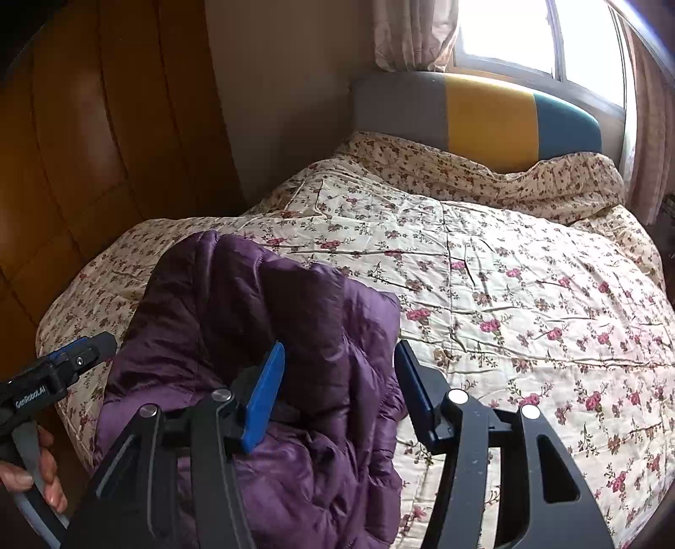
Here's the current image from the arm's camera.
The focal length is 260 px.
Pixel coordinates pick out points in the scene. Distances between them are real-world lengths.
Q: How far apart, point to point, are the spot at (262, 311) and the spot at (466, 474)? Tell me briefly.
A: Estimated: 138 millimetres.
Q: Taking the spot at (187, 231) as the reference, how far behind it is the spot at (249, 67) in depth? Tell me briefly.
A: Just about 509 millimetres.
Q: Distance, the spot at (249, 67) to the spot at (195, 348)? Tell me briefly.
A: Somewhere around 1595 millimetres.
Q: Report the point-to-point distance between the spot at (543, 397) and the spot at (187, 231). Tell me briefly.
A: Around 699 millimetres, point to point.
